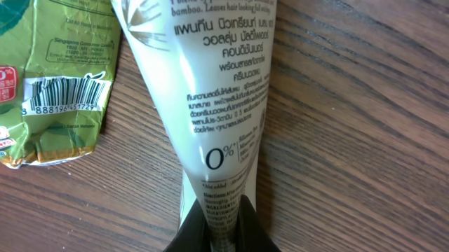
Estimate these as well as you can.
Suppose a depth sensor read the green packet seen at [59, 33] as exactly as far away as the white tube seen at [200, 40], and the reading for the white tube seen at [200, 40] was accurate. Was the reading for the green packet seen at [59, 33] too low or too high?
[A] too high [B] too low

B

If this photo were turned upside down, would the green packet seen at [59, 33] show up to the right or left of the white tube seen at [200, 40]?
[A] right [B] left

A

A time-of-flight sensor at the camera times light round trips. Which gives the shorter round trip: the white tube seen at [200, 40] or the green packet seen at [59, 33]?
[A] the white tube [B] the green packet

A

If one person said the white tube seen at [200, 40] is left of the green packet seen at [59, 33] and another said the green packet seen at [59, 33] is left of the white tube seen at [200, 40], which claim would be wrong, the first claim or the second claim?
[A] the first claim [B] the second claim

A

